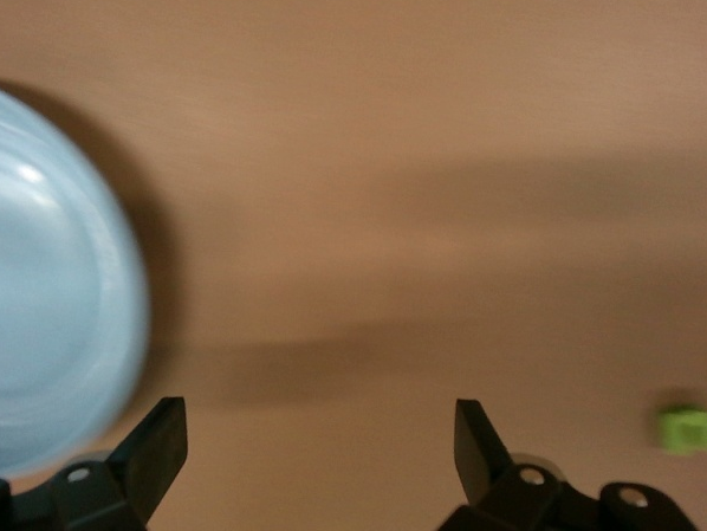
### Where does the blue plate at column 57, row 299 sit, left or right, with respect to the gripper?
left

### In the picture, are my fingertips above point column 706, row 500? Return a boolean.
true

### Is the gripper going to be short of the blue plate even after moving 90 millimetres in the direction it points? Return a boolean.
false

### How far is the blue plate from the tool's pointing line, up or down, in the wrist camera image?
up by 32 millimetres

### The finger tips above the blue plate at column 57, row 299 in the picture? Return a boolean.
false

